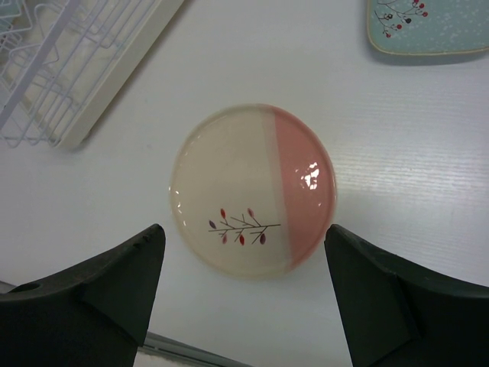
Could you tell me the width of the cream-and-pink round plate at (252, 189)? Give it in m. Digits only.
0.210

If I drew a straight line from the cream-and-pink round plate at (252, 189) to the mint-green plate at (405, 27), how long would it be? Give it in m. Digits only.
0.239

